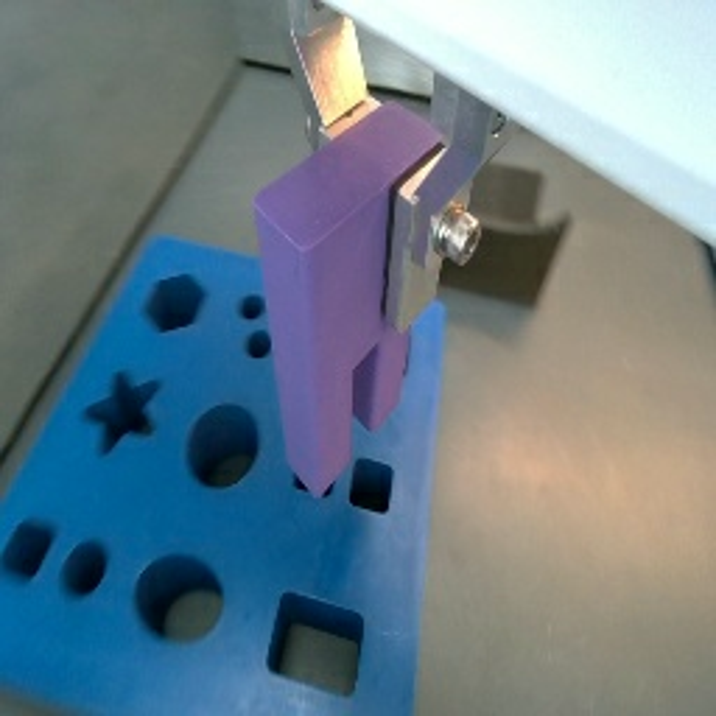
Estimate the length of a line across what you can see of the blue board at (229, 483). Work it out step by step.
Actual size ≈ 23.2 cm
Opposite edges: (24, 467), (428, 500)
Apparent size = √((428 − 24)² + (500 − 467)²) = 405 px
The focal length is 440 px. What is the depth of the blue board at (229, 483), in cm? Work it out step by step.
Distance from the camera = focal length × actual size ÷ apparent size = 440 × 23.2 ÷ 405 = 25.2 cm
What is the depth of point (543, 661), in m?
0.259
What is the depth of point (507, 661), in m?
0.259
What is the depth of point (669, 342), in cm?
37.7
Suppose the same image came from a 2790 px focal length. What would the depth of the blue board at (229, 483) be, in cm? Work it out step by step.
Distance from the camera = focal length × actual size ÷ apparent size = 2790 × 23.2 ÷ 405 = 159.8 cm
